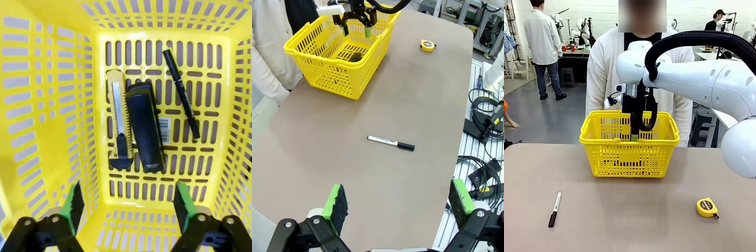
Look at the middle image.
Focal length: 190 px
> So how far away from us is the desk near (329, 151) in this picture?
(A) 1.093 m (B) 0.118 m (C) 0.248 m (D) 0.521 m
(D) 0.521 m
> Find the distance between the yellow tape measure near (428, 46) and the camera.
(A) 5.985 m (B) 0.747 m (C) 2.991 m (D) 1.494 m
(B) 0.747 m
> The marker near (390, 142) or the spot at (499, 54): which one is nearer the camera?
(A) the spot at (499, 54) (B) the marker near (390, 142)
(B) the marker near (390, 142)
